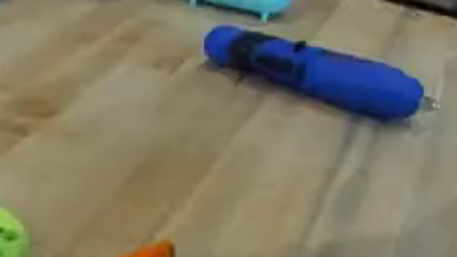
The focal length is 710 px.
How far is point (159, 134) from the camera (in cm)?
57.4
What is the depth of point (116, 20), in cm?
75.5
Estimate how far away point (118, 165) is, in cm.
52.9
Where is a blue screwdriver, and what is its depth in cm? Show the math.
Pixel: (357, 83)
Endpoints: (208, 34), (420, 105)
Apparent size = sqrt((420 - 208)^2 + (105 - 34)^2) = 224 px
Actual size ≈ 20.5 cm
Distance from the camera = focal length * actual size / apparent size = 710 * 20.5 / 224 = 65.0 cm
